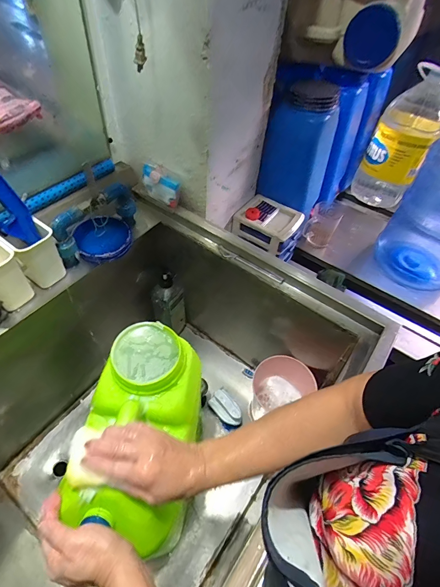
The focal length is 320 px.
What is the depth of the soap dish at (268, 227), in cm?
92.4
